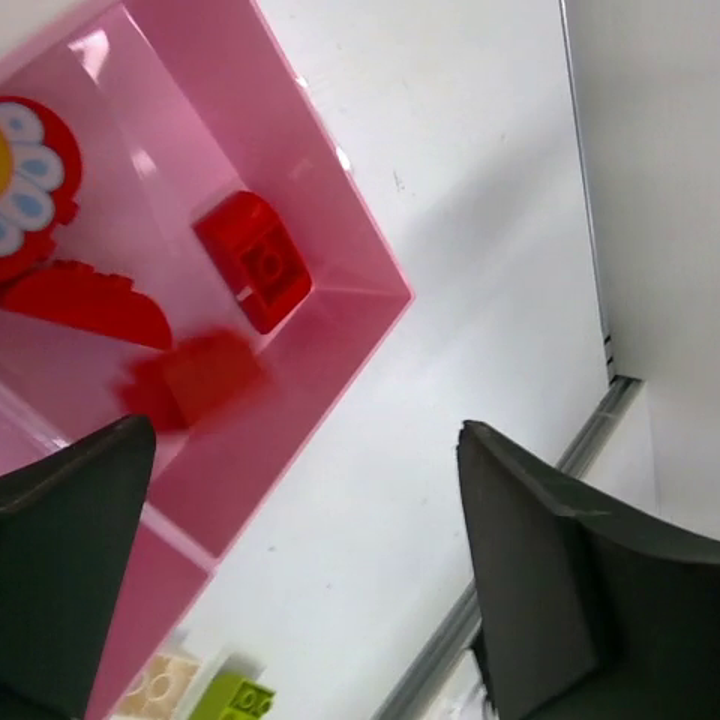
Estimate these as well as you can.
Question: Which way, and how far, should the hand shift sideways to be centered on the lime green lego located at [233, 698]?
Answer: Left 4.1 cm.

Question: Would you say the red lego located at [242, 233] is left or right of the gripper?
Answer: Left.

Question: What is the depth gap between the gripper fingertips and the red lego located at [242, 233], along the approach direction only?
Answer: 13.0 cm.

